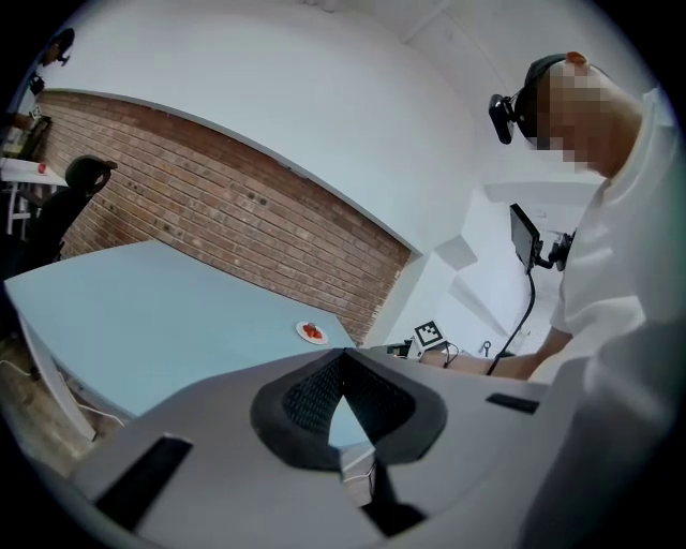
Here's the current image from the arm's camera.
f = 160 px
When you look at this picture and think about how far things are from the camera, which would you say is nearer, the spot at (429, 288) or the spot at (483, 329)?
the spot at (429, 288)

quick q: the spot at (379, 344) under 230 centimetres from the cam?
yes

the depth at the spot at (417, 148)? Roughly is fine. Say it as you would aloud.
eighty-six centimetres

how far away is the spot at (258, 161) from the camera in this shot
Roughly is fine. Say it as you would aloud.
seventy-one centimetres

Give me the depth of the spot at (373, 264). Roughly is fine. Say it as you would aloud.
one hundred twelve centimetres

Find the distance between the spot at (324, 163) and the camera. Roughly is fine. Say it as you would aloud.
seventy-one centimetres

